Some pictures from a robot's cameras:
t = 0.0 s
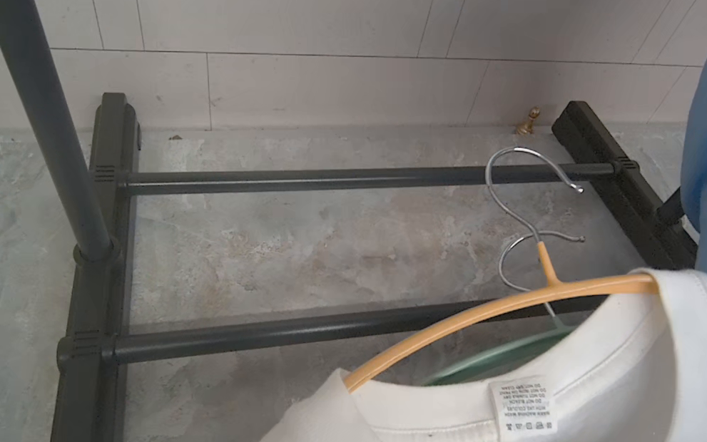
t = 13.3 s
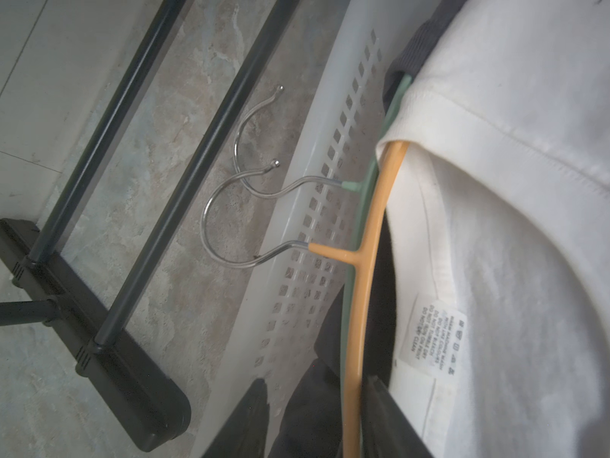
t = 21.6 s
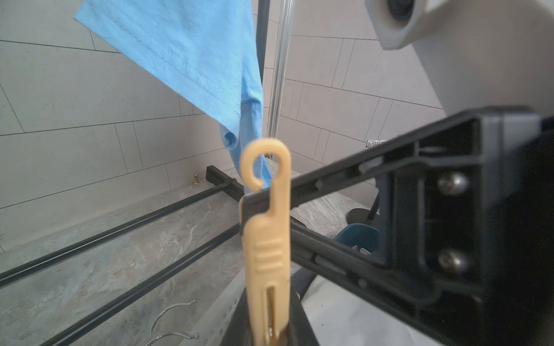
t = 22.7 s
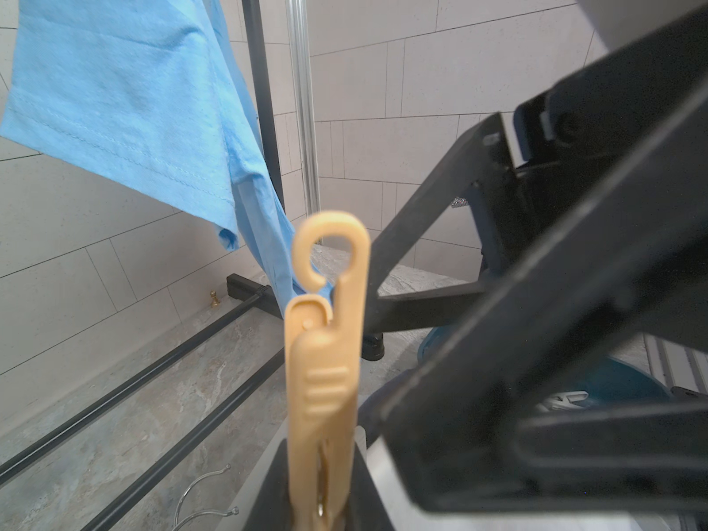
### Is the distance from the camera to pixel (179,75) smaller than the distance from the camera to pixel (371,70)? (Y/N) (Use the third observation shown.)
Y

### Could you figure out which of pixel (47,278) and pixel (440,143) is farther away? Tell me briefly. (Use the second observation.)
For pixel (47,278) versus pixel (440,143), the deeper object is pixel (47,278).

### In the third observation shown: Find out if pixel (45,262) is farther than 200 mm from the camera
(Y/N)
Y

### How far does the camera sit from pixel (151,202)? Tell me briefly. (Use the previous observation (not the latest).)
The depth of pixel (151,202) is 518 mm.

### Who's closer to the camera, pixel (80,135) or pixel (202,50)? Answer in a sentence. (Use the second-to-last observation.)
Of pixel (80,135) and pixel (202,50), the camera is closer to pixel (202,50).

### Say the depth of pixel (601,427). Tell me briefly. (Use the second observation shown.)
Looking through the camera, pixel (601,427) is about 71 mm away.

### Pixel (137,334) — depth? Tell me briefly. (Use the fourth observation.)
The camera is separated from pixel (137,334) by 511 mm.

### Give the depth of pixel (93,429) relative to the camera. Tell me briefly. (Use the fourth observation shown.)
The photo places pixel (93,429) at a depth of 360 mm.

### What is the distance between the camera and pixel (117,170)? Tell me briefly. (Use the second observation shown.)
Along the camera's viewing axis, pixel (117,170) is 340 mm out.

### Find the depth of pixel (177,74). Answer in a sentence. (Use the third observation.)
The distance between the camera and pixel (177,74) comes out to 154 mm.

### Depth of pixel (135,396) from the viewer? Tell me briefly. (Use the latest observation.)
Measured from the camera, pixel (135,396) is 404 mm away.

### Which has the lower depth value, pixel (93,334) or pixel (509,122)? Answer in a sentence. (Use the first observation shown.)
Between pixel (93,334) and pixel (509,122), the one that comes first in depth is pixel (93,334).

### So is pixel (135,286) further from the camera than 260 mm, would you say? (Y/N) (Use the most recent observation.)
Y

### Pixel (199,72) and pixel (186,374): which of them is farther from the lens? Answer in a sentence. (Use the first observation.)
Of pixel (199,72) and pixel (186,374), the one with the larger depth is pixel (199,72).

